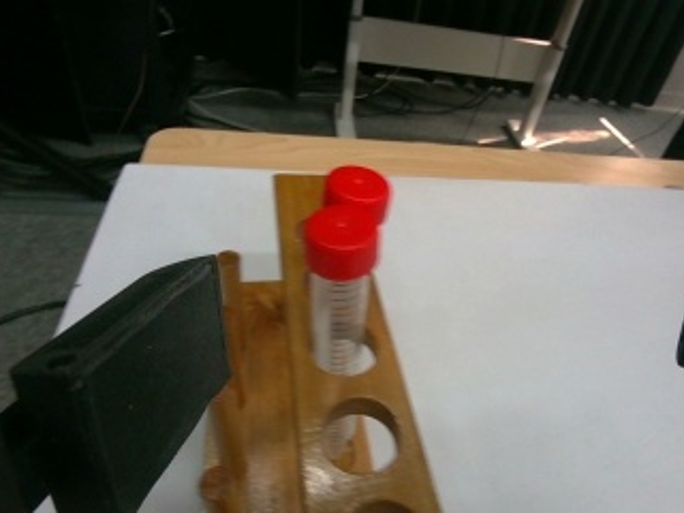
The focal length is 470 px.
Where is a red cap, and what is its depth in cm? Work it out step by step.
Pixel: (340, 227)
Edges: (340, 206), (340, 281)
Apparent size = 281 - 206 = 75 px
Actual size ≈ 2.1 cm
Depth = focal length * actual size / apparent size = 470 * 2.1 / 75 = 13.2 cm
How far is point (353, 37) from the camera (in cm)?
152.1
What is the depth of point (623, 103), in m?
2.438
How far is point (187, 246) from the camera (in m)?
0.290
